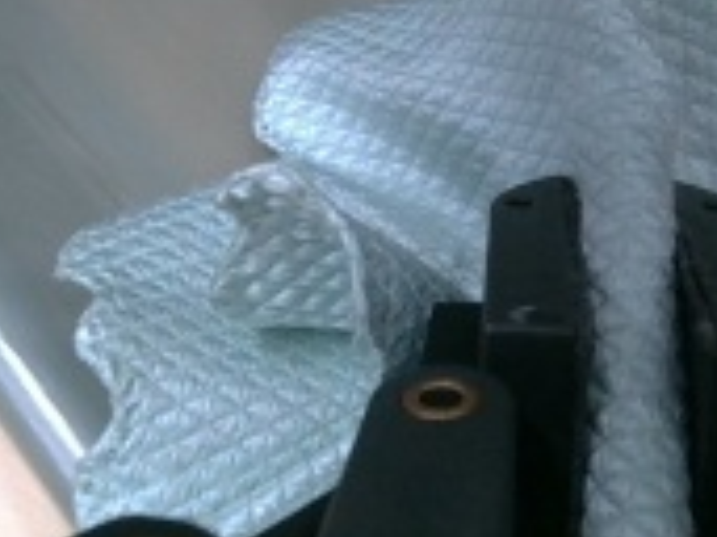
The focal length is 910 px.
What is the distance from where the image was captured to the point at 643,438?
0.071 metres

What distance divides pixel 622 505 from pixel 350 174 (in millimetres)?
49

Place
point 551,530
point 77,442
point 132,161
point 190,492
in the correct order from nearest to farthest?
point 551,530
point 190,492
point 77,442
point 132,161

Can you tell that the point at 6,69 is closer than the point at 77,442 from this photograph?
No

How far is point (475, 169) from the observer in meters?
0.094

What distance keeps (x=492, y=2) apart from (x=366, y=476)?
0.173ft

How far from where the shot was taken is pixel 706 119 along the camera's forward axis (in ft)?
0.282

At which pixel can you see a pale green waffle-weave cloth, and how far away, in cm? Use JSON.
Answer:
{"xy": [681, 86], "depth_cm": 8.5}

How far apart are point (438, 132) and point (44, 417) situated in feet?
0.197

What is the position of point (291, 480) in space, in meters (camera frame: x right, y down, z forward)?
(-0.006, 0.020, 0.091)

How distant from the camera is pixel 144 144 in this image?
0.138 meters

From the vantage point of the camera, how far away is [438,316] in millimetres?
83

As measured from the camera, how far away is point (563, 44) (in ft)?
0.278

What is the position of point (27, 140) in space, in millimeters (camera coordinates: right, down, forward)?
(-46, -19, 139)

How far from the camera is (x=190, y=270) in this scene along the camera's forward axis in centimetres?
10.2

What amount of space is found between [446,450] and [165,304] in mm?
47

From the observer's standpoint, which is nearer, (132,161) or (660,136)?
(660,136)

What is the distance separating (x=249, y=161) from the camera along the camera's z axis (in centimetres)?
13.5
